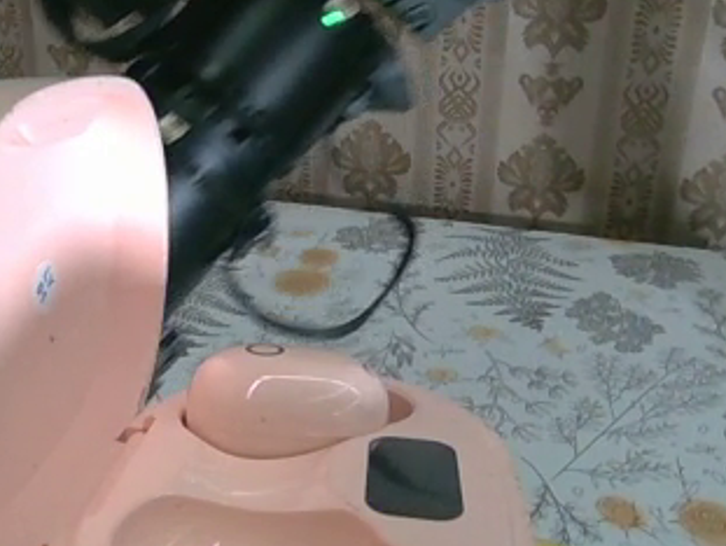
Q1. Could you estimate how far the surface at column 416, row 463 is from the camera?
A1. Roughly 8.4cm

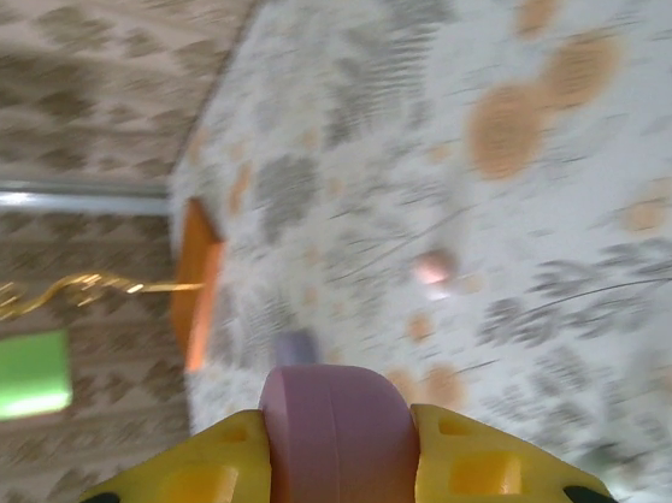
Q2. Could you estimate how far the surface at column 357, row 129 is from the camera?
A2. Roughly 33.5cm

